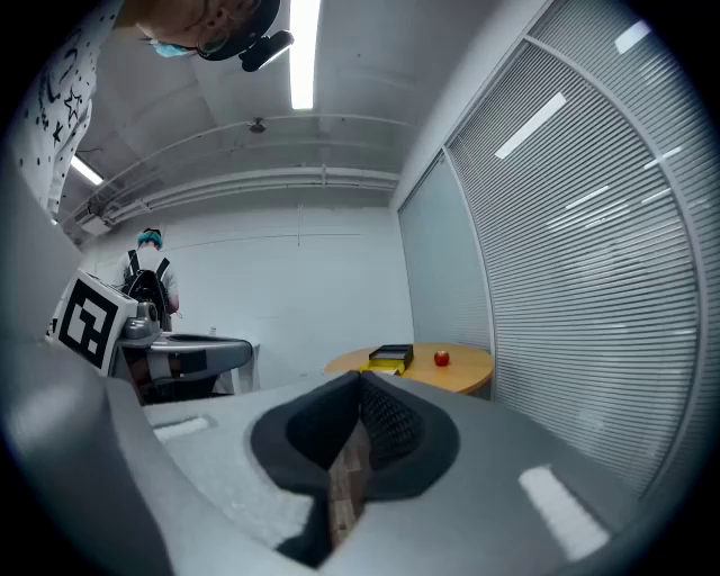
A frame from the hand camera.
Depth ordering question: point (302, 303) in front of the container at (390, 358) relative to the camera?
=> nope
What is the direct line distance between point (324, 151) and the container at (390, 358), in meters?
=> About 2.765 meters, straight-line.
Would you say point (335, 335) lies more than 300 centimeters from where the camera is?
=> nope
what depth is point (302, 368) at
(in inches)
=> Depth: 76.2 inches.
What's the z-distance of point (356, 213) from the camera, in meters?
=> It's about 2.418 meters away.
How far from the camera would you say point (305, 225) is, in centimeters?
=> 224.8 centimeters.
